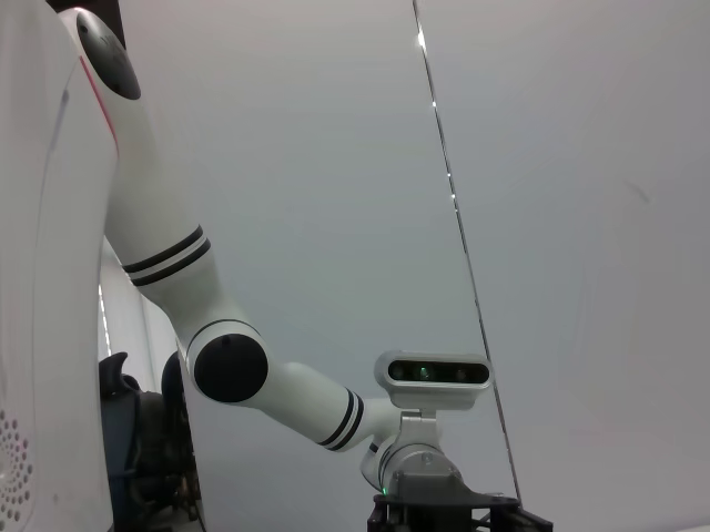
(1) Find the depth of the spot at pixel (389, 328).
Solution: 84.4 cm
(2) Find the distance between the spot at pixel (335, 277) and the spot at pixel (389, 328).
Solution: 9.4 cm
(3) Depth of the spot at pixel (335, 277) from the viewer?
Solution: 84.9 cm
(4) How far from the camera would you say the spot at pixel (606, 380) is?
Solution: 83.9 cm
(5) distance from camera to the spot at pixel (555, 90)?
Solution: 86.4 cm
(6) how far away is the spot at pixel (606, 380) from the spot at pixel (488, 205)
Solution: 26.2 cm
